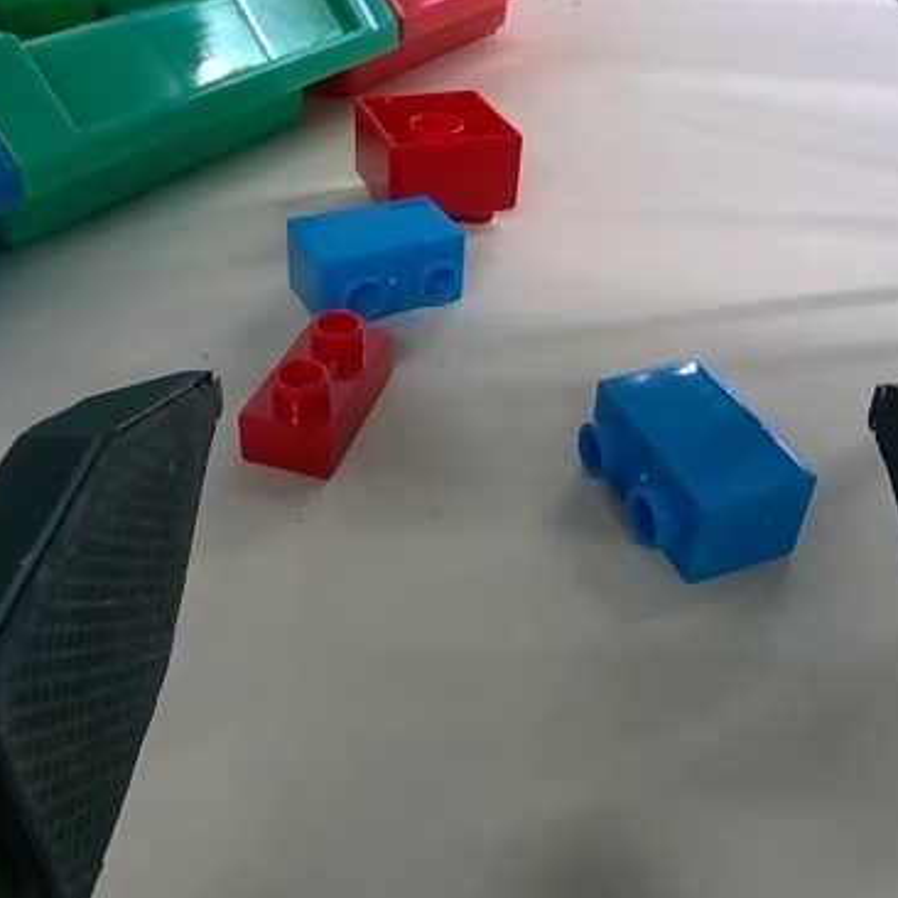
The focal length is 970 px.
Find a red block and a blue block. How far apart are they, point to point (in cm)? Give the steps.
Red block: at (305, 415), depth ≈ 15.9 cm
Blue block: at (715, 494), depth ≈ 13.9 cm
Difference across the image ≈ 6.3 cm
Depth difference = 15.9 - 13.9 = 2.0 cm
Distance = sqrt(difference across the image^2 + depth difference^2) = sqrt(6.3^2 + 2.0^2) = 6.6 cm
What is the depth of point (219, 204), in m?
0.24
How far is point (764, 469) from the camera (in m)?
0.14
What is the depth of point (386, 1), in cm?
27.1
